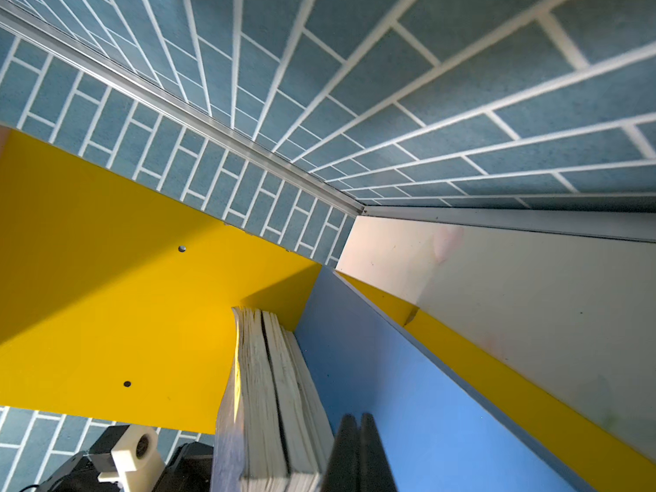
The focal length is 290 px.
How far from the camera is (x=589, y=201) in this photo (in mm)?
238

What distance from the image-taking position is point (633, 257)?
0.192m

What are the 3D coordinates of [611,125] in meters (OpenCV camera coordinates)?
(0.163, -0.065, 0.159)

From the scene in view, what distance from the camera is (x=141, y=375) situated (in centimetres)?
28.6

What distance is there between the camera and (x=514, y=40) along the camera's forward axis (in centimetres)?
14.6

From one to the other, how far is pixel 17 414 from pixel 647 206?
932 mm

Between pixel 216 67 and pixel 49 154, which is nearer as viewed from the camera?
pixel 49 154

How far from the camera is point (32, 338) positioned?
0.850 feet

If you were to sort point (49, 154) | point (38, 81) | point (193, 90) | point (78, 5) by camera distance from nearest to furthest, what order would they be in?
point (49, 154) < point (78, 5) < point (193, 90) < point (38, 81)

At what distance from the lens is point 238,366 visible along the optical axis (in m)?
0.210

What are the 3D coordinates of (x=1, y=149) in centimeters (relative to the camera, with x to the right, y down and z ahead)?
(-23.3, -6.4, 23.8)

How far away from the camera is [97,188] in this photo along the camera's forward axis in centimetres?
25.7

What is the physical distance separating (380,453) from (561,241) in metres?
0.261

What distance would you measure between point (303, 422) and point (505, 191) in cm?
28.3

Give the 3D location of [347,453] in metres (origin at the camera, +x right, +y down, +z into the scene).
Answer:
(0.005, 0.050, 0.073)

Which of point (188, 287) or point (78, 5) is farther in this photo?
point (78, 5)

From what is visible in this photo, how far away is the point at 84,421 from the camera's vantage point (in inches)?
23.65

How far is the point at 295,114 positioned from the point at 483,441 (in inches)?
14.28

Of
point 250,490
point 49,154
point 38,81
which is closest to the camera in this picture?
point 250,490

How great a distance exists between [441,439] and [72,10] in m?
0.582

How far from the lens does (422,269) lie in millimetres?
396

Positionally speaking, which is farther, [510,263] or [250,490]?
[510,263]

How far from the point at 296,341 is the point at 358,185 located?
0.344 m
